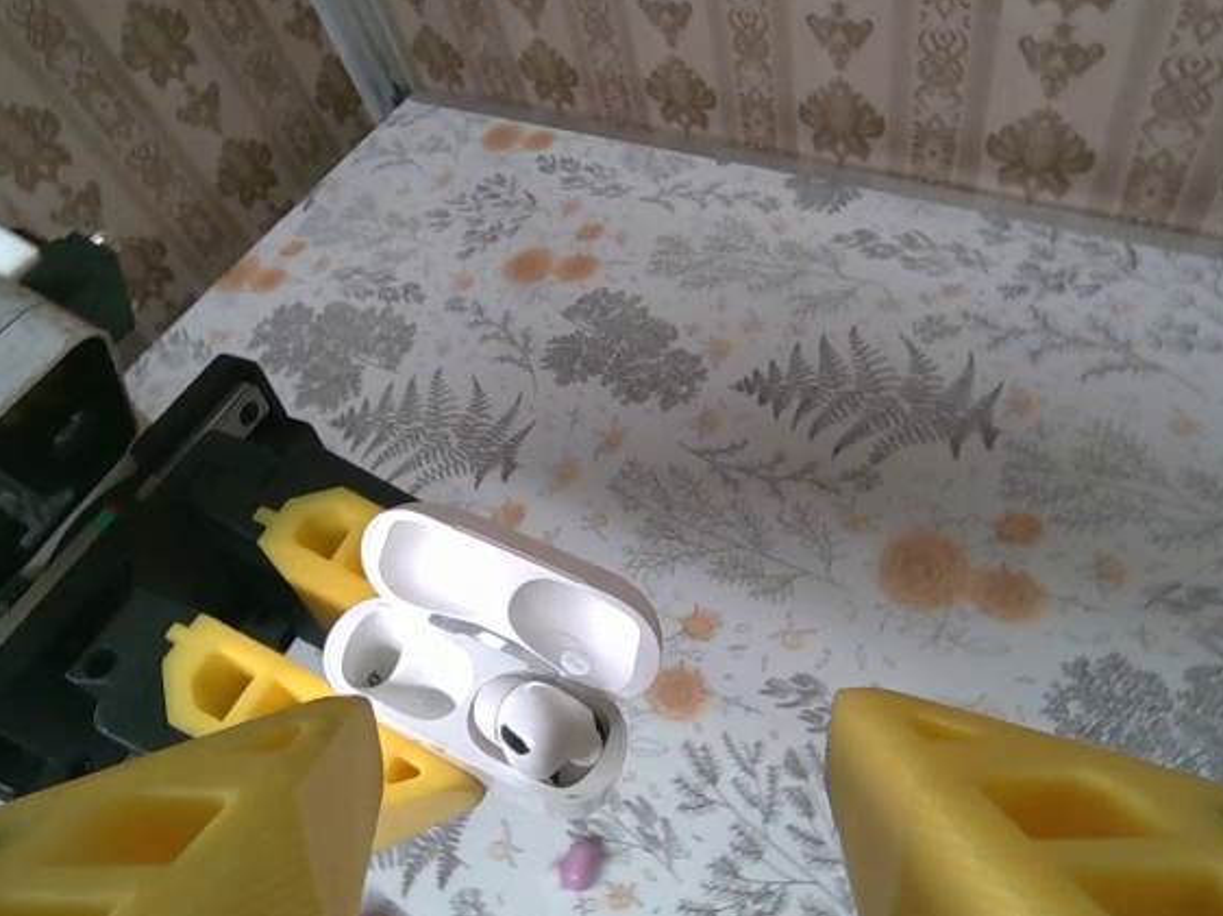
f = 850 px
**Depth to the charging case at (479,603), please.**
15.6 centimetres

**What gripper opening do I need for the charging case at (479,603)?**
5.4 centimetres

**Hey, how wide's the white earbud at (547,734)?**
1.5 centimetres

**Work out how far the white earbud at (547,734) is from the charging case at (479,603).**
2.7 centimetres

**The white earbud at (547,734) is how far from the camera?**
14.2 centimetres

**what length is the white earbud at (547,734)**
2.4 centimetres

